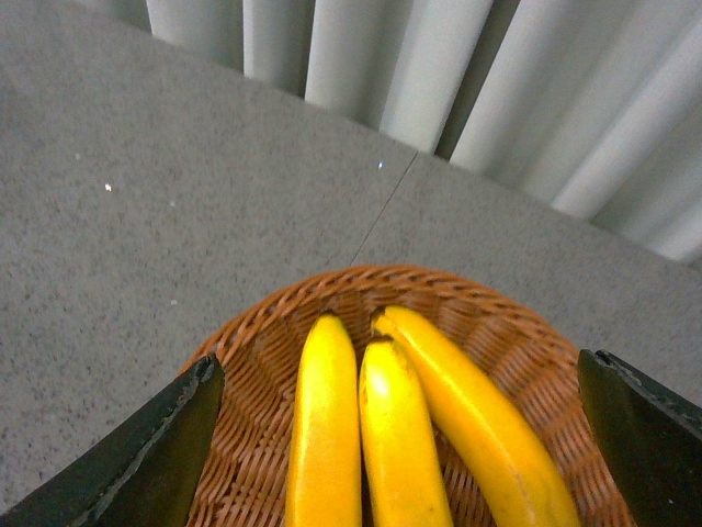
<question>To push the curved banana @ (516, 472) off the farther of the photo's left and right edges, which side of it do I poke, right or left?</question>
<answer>Right</answer>
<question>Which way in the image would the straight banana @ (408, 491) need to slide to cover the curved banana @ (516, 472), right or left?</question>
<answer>Right</answer>
